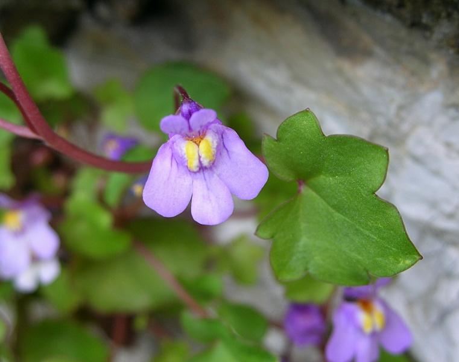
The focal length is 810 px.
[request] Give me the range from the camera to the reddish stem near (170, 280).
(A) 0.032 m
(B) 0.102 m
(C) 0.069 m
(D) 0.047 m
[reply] B
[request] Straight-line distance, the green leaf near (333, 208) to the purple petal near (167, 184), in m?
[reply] 0.016 m
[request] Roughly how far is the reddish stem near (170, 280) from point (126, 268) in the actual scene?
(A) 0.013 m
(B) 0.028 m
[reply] A
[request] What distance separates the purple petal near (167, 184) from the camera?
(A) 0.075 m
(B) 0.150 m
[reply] A
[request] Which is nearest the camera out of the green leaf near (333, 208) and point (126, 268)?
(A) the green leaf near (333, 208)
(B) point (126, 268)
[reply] A
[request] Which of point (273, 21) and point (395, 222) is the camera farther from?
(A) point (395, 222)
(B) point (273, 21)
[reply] B
